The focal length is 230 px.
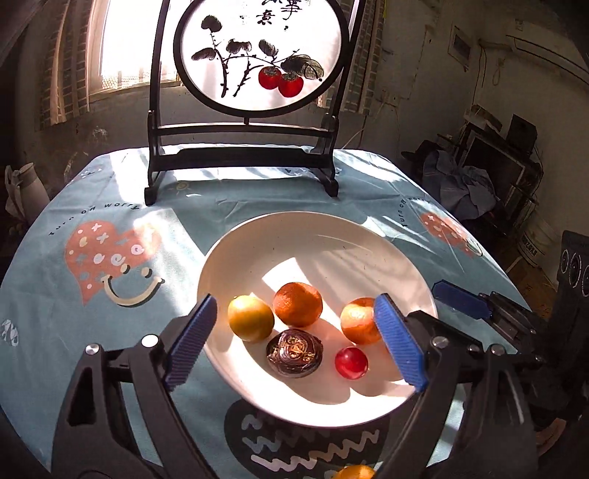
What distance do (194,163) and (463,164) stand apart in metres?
1.58

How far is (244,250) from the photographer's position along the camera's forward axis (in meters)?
0.25

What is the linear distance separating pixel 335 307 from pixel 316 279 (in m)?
0.04

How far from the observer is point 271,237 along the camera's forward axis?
0.924 ft

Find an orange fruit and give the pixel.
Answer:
(355, 471)

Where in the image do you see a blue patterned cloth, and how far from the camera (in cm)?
(110,228), 24.4 cm

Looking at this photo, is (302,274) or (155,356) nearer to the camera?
(155,356)

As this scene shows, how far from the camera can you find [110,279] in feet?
0.63

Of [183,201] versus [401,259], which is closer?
[401,259]

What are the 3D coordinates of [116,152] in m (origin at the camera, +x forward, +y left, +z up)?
(0.444, 0.484, 0.221)

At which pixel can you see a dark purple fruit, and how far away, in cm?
[294, 352], 16.0 cm

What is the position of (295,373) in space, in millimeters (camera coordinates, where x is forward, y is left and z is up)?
(152, -1, -108)

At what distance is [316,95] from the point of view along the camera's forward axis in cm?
34.5

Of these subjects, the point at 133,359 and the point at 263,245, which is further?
the point at 263,245

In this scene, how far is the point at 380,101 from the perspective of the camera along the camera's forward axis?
3.277ft

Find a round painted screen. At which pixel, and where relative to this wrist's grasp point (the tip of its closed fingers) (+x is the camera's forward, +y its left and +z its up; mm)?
[263,55], offset (161, 51, 335)

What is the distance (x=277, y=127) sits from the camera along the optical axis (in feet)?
1.28

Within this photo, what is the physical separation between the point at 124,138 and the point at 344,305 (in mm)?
1085

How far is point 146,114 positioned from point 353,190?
2.998ft

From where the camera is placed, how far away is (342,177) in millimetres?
504

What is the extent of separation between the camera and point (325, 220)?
308 millimetres

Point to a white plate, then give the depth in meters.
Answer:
(316, 235), 0.302 meters

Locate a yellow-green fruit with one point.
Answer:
(250, 317)
